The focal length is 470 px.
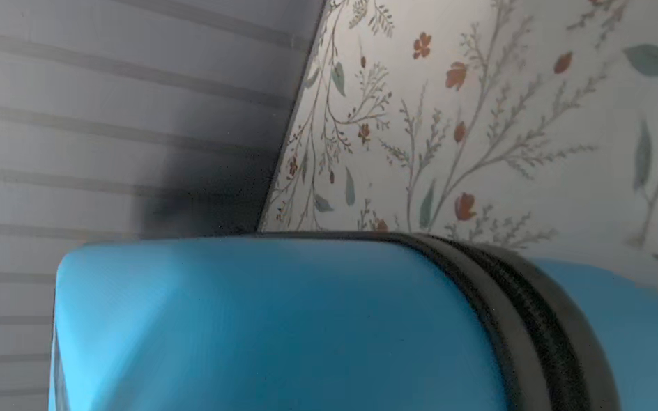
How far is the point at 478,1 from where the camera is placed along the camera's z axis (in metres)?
0.295

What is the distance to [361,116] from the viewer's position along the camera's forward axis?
0.377 m

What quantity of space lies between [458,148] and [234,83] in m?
0.256

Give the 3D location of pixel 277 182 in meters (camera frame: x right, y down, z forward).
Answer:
(-0.058, -0.021, 0.488)

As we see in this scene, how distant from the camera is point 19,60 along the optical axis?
36.9 centimetres

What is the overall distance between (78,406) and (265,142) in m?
0.433

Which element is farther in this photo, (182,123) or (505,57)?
(182,123)

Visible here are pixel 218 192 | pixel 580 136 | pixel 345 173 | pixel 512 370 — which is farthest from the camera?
pixel 218 192

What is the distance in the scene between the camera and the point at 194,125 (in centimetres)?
46.8

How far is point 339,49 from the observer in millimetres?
412

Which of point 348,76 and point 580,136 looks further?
point 348,76

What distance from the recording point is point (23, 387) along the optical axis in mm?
514

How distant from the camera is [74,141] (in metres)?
0.417

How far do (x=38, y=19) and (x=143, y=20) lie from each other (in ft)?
0.276

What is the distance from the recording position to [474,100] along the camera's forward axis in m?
0.289

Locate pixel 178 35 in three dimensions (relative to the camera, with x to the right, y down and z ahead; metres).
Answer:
(-0.139, -0.143, 0.423)

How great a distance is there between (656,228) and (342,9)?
28.7cm
